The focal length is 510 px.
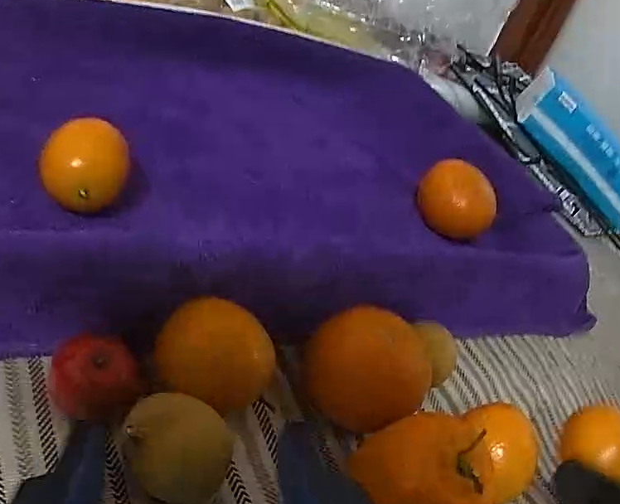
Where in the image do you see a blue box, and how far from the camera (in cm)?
(588,149), 42.3 cm

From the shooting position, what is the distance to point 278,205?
0.221m

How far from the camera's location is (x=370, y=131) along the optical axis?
0.325 m

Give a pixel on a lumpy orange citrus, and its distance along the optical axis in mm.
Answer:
(427, 477), 115 mm

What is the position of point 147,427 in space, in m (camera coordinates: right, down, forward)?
(-0.036, 0.040, 0.107)

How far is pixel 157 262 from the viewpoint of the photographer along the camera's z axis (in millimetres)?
128

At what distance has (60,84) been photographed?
224 mm

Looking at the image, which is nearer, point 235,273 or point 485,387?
point 235,273

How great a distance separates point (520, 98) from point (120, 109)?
41.5 centimetres

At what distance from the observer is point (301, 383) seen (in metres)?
0.163

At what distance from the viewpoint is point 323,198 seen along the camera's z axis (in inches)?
9.48

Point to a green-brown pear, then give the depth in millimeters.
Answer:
(178, 448), 106 millimeters

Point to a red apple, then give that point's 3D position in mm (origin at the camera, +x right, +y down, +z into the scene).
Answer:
(93, 375), at (-53, 30, 114)

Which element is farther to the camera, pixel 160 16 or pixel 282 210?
pixel 160 16

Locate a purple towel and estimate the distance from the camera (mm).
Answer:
(199,128), 242 mm

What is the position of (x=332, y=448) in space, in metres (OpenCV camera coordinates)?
(0.009, 0.060, 0.150)

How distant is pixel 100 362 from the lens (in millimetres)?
117

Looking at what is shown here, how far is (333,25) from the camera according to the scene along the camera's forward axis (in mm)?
372

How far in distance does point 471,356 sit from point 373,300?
0.226ft

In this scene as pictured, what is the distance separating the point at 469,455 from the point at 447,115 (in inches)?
10.62

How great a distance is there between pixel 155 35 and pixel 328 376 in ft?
0.748

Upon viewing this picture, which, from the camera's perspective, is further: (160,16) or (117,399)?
(160,16)
